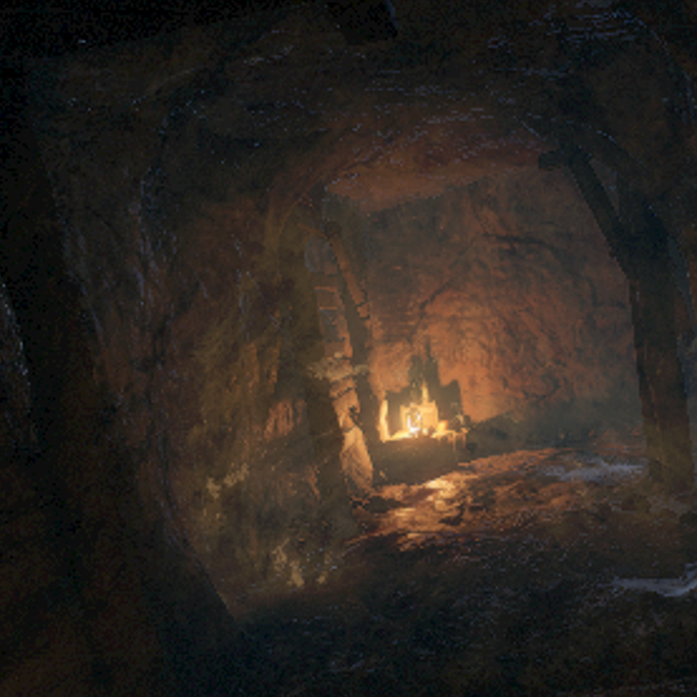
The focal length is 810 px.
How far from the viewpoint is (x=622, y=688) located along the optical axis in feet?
15.6

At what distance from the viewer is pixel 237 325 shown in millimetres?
8979

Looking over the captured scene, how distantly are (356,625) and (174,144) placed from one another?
4.56 meters

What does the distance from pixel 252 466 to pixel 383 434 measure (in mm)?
4079

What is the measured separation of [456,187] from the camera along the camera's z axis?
1387 centimetres

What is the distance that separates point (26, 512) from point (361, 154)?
6.59 metres

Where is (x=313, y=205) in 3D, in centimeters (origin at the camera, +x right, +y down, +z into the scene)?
(-46, -197, 1165)

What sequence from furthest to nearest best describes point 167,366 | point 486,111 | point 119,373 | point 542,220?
point 542,220
point 486,111
point 167,366
point 119,373

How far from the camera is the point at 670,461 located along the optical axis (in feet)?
29.7

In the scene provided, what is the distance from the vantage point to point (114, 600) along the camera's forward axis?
475 cm

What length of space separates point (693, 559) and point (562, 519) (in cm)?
193

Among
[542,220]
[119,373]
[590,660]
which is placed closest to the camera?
[590,660]

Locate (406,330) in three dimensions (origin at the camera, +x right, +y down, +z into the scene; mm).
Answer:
(1086, -305, 14868)

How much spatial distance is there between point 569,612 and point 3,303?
4639 mm

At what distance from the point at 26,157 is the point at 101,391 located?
1.84 m

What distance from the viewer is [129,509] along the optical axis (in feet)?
19.8

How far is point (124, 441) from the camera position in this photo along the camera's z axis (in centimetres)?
614

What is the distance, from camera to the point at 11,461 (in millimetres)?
4545

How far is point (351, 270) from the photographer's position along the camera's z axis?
12217 millimetres

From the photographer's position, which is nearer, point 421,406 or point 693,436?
point 693,436

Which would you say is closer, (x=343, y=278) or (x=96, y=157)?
(x=96, y=157)

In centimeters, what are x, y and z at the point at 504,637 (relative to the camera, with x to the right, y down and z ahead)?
(118, 220, 585)
